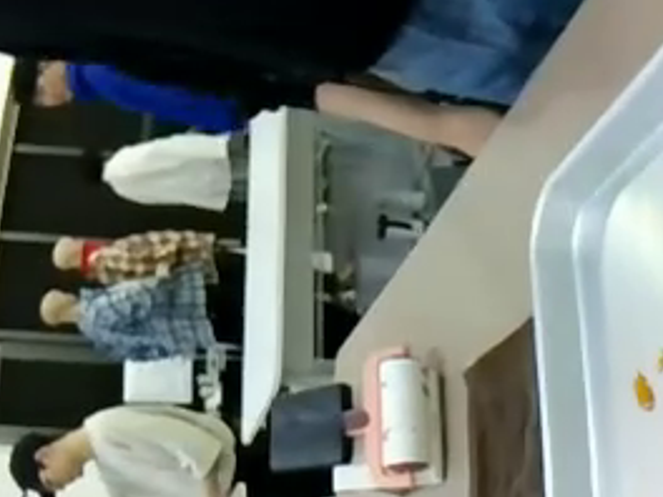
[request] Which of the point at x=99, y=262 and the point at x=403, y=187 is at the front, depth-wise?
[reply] The point at x=403, y=187
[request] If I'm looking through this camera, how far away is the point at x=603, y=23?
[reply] 0.6 m
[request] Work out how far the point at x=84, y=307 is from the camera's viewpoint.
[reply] 4.5 m
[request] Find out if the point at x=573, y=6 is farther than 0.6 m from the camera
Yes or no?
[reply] Yes
